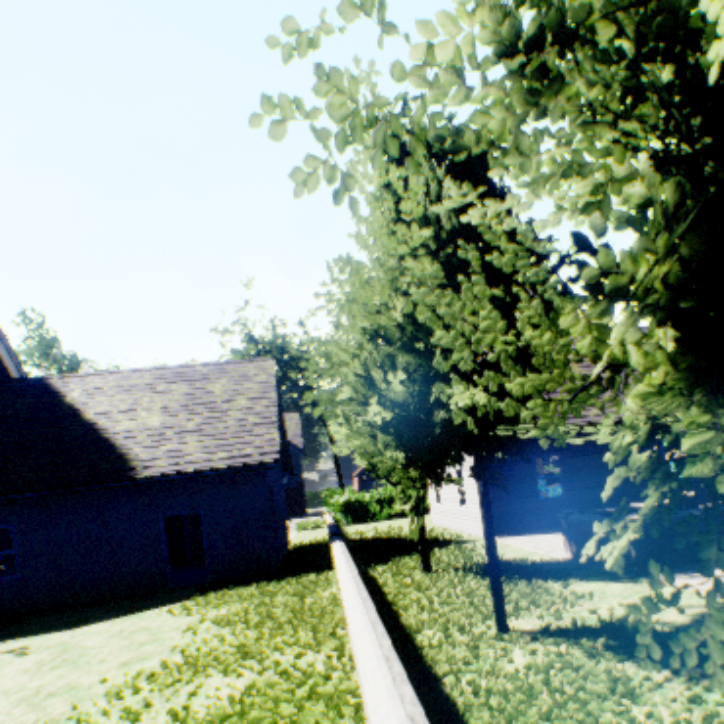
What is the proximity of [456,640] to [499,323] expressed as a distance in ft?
22.5

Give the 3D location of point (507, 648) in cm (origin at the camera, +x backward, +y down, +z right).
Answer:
(-731, 364, 185)

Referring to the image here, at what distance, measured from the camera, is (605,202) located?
2.08 m

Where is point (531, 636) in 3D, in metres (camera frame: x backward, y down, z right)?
(-7.66, 3.67, 2.26)

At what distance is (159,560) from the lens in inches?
770

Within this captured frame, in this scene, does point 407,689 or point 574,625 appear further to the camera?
point 574,625

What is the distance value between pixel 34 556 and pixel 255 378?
30.3 feet

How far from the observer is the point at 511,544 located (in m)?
17.6

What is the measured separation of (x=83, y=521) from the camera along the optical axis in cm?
1969

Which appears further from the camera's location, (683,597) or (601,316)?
(683,597)

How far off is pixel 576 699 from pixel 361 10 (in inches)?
224

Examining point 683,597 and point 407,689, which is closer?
point 407,689

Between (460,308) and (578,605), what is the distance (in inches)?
315

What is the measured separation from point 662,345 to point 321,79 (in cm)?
157

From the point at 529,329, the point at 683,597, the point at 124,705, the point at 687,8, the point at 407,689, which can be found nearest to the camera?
the point at 687,8

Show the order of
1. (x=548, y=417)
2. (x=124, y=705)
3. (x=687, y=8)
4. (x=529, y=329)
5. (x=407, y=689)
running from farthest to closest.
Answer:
(x=124, y=705) > (x=407, y=689) > (x=529, y=329) > (x=548, y=417) > (x=687, y=8)

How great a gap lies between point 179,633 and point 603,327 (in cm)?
1219

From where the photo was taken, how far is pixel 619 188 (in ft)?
6.75

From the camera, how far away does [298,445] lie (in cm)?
6616

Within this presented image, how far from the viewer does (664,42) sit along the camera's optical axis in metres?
1.60

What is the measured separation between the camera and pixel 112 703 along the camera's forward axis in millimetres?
7913

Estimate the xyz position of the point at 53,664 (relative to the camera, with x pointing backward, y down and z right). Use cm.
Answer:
(-1114, 529, -521)

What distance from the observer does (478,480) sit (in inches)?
326
